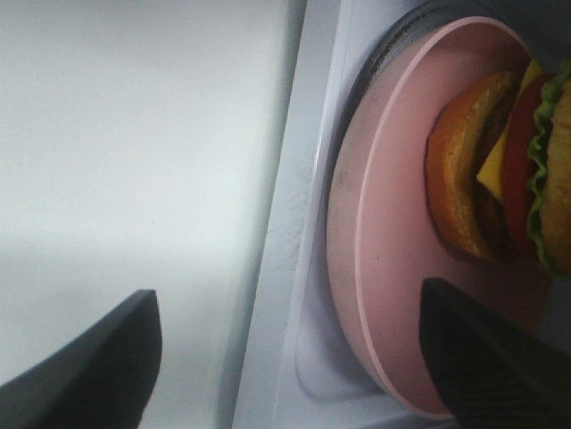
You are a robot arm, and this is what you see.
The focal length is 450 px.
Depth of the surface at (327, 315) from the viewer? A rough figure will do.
226 mm.
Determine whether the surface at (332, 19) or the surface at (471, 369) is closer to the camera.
The surface at (471, 369).
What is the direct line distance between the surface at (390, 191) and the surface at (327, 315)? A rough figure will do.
73 mm.
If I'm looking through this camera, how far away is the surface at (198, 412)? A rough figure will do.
232 mm.
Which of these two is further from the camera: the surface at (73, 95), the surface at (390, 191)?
The surface at (390, 191).
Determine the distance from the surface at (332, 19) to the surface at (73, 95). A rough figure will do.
121 mm.
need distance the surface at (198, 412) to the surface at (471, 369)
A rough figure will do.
178 mm.
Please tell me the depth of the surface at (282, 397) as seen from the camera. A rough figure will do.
209 mm.
